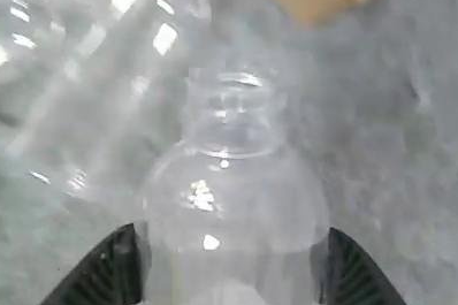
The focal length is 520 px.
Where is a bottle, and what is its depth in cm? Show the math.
Pixel: (104, 119)
Edge pixels: (84, 37), (183, 100)
Size in pixels = sqrt((183 - 84)^2 + (100 - 37)^2) = 117 px
Actual size: about 4.8 cm
Depth = focal length * actual size / size in pixels = 520 * 4.8 / 117 = 21.3 cm
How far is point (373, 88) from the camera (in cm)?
24.0
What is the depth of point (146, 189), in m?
0.226
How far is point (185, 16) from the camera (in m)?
0.224
